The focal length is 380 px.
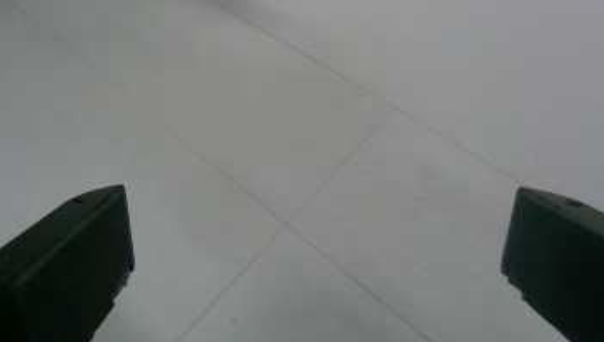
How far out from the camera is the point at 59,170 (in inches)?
7.73

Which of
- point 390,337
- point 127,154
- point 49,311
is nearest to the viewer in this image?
point 49,311

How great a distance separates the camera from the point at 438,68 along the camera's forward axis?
23.1 cm

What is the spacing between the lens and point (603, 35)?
0.798 ft

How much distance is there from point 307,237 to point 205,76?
119 mm

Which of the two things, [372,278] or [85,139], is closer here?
[372,278]

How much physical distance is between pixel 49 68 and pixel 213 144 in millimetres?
127

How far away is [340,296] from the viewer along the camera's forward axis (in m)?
0.167

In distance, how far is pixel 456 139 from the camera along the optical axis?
8.13 inches

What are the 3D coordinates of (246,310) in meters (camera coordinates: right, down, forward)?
(-0.025, 0.062, 0.164)

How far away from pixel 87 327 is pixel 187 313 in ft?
0.323

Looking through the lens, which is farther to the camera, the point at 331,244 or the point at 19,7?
the point at 19,7

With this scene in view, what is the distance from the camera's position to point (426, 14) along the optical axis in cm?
25.3

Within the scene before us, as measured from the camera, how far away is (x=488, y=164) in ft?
0.652

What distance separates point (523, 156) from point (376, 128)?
0.076m

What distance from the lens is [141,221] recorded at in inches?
7.21

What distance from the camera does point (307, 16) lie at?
253mm

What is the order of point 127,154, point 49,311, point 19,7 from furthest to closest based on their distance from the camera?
point 19,7
point 127,154
point 49,311

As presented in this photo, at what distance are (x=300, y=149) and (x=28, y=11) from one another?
224 mm

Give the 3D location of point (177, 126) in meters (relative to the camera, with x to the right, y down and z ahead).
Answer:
(-0.071, -0.025, 0.210)

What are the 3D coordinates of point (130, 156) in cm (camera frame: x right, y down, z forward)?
(-9.4, -0.8, 20.1)

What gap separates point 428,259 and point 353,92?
10.3 cm

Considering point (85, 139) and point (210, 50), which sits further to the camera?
point (210, 50)
